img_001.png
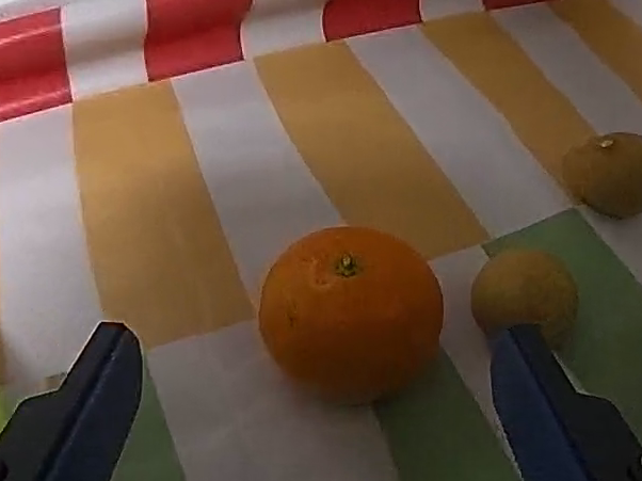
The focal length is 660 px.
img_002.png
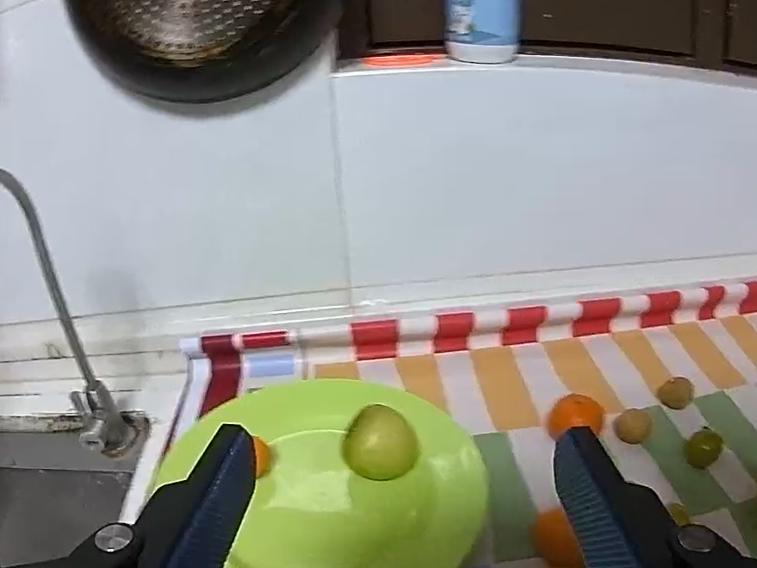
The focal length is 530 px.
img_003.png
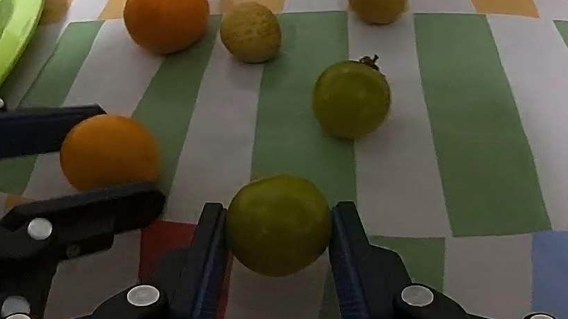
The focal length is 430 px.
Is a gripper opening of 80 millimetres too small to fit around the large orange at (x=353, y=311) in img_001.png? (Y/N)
N

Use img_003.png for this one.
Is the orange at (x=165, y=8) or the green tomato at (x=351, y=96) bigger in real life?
orange

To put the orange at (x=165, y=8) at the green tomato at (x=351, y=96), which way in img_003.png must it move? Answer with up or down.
down

